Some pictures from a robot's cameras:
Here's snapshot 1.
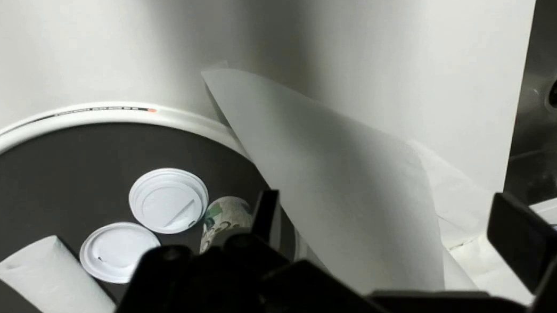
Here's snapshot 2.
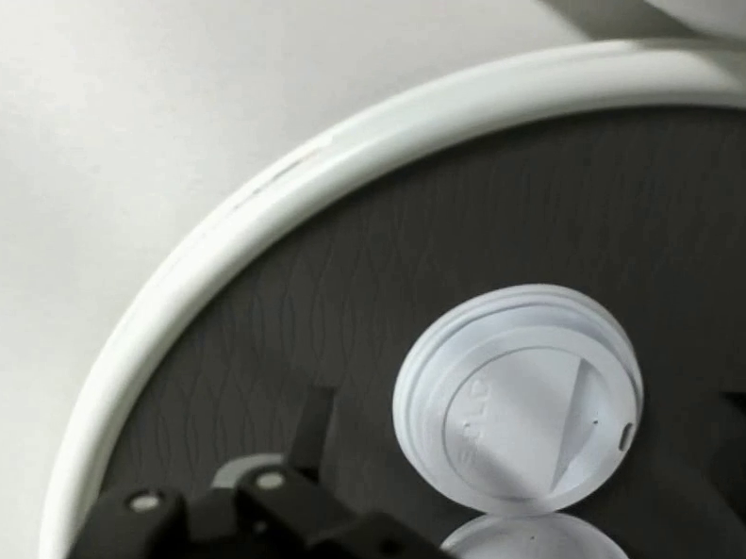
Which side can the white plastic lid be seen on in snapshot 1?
left
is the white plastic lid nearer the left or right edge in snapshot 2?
right
